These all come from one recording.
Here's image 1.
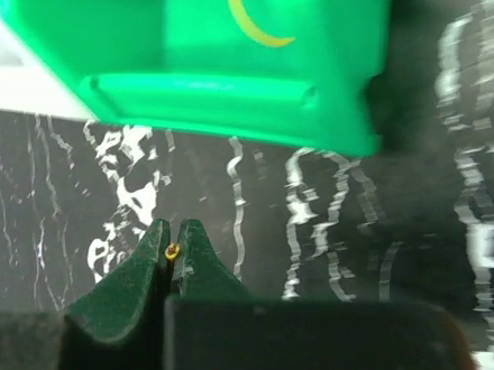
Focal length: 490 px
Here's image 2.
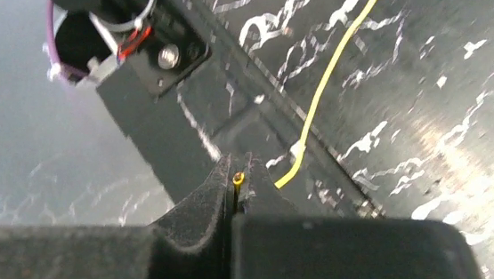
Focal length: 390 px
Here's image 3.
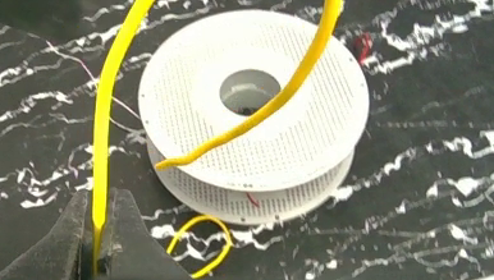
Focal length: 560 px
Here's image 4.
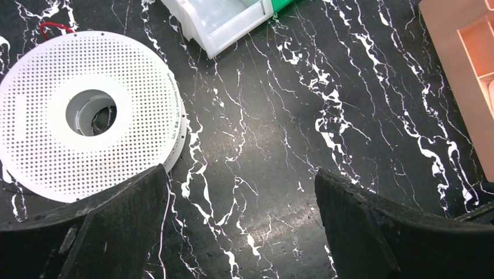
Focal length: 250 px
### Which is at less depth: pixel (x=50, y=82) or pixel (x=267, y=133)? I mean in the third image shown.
pixel (x=267, y=133)

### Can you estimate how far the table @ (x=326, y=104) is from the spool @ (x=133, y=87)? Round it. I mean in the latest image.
27 centimetres

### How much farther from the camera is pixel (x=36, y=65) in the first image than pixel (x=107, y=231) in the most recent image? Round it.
10 centimetres

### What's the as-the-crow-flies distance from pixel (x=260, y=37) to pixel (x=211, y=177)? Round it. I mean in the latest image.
23 centimetres

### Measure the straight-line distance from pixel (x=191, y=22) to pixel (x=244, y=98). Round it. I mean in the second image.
9 centimetres

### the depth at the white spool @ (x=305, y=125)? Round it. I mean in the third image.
49 centimetres

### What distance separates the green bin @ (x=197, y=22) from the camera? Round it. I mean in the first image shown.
21 centimetres

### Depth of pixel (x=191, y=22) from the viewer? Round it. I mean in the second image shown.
36 centimetres

